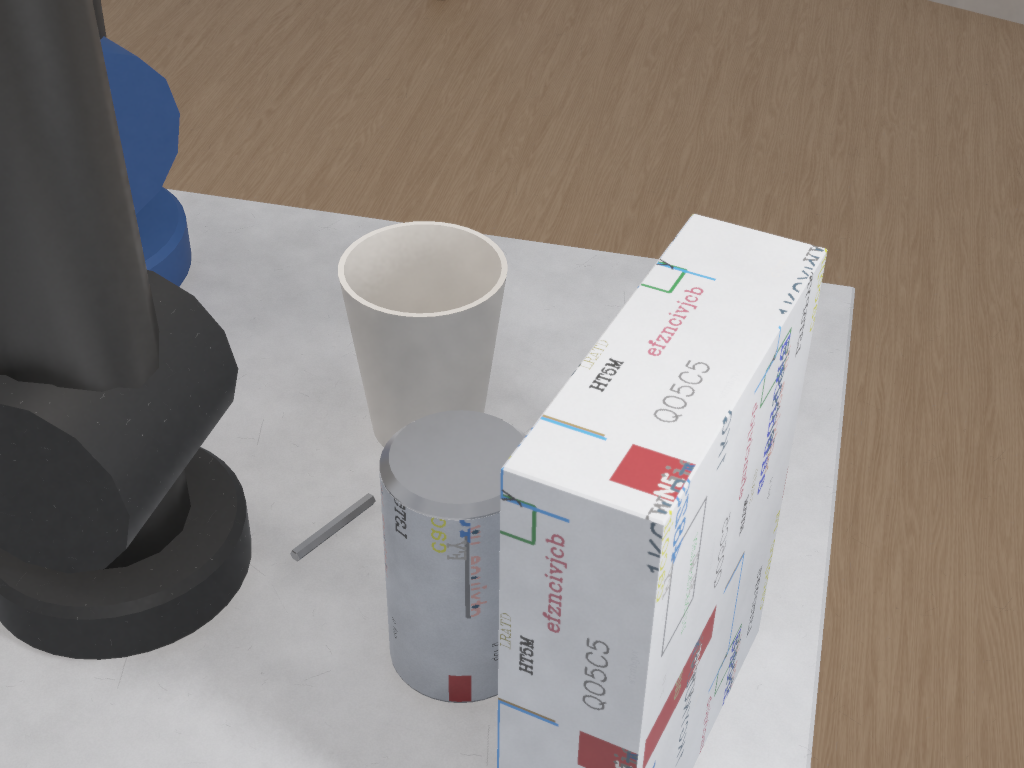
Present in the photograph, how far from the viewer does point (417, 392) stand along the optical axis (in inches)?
29.01

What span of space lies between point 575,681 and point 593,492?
86 millimetres

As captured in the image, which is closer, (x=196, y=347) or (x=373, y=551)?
(x=196, y=347)

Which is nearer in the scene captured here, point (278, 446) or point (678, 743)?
point (678, 743)

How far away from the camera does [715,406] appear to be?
0.473 meters

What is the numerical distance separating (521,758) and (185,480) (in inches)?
9.27

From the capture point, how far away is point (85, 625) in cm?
64.5

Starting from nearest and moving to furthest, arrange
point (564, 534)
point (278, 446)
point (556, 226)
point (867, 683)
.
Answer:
point (564, 534) → point (278, 446) → point (867, 683) → point (556, 226)

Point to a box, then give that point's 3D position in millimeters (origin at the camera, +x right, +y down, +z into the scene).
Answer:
[653, 508], at (43, 37, 435)

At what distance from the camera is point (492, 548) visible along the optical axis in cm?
58.7

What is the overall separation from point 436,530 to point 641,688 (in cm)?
13.0

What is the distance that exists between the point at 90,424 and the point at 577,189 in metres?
1.854

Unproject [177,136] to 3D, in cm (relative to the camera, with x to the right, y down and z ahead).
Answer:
(-19.4, -14.4, 84.0)

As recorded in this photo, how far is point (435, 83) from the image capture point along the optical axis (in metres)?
2.677

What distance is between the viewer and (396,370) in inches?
28.67

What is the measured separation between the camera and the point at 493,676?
2.090 ft

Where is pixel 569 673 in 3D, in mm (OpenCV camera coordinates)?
(20, 98, 492)

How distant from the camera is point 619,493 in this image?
440mm
